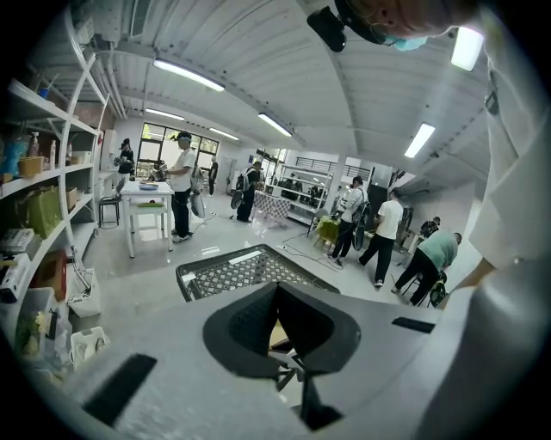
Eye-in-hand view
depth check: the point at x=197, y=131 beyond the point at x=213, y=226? yes
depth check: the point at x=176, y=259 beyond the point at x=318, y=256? no
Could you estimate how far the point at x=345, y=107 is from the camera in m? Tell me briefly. Roughly 1.68 metres.
